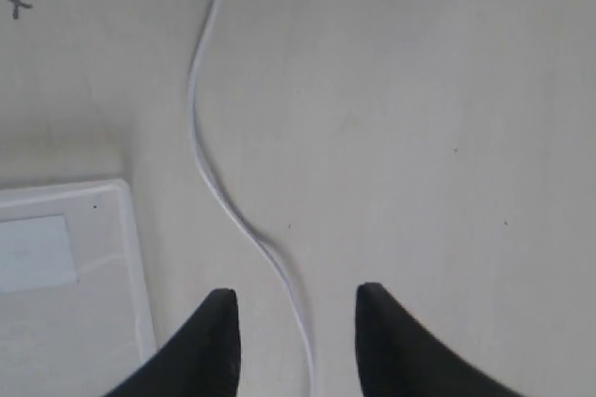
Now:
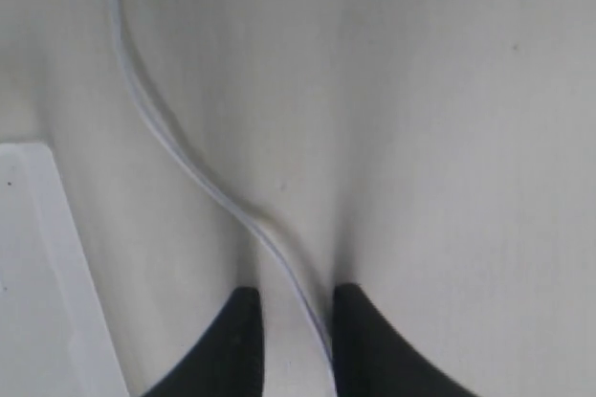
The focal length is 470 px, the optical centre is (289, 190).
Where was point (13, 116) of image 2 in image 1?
[105, 160]
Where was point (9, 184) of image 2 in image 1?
[94, 207]
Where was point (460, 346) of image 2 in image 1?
hidden
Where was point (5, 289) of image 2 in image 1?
[79, 282]
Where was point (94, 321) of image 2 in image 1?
[142, 310]
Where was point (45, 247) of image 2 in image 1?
[114, 254]
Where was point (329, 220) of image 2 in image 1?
[317, 252]
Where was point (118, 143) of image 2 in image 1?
[177, 185]
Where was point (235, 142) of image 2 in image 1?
[259, 192]
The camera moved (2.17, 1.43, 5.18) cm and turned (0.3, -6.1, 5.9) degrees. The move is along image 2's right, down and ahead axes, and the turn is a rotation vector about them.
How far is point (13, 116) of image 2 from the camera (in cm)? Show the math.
Match in image 1: (105, 160)
Lens distortion: small
With the camera's turn undone = (105, 160) rotated by (-0.3, 6.1, -5.9) degrees = (159, 179)
Shift in x = 159 - 13 = 146 px
Pixels from centre = 159 - 289 = -130 px
Depth = (focal length · move right - pixels from centre · move ahead) / shift = (470 · 2.17 - (-130) · 5.18) / 146 = (1019.9 - (-673.4)) / 146 = 1693.3 / 146 = 11.6 cm
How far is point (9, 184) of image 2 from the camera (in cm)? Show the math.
Match in image 1: (94, 207)
Lens distortion: small
With the camera's turn undone = (94, 207) rotated by (-0.3, 6.1, -5.9) degrees = (153, 226)
Shift in x = 153 - 9 = 144 px
Pixels from centre = 153 - 289 = -136 px
Depth = (focal length · move right - pixels from centre · move ahead) / shift = (470 · 2.17 - (-136) · 5.18) / 144 = (1019.9 - (-704.48)) / 144 = 1724.38 / 144 = 12.0 cm
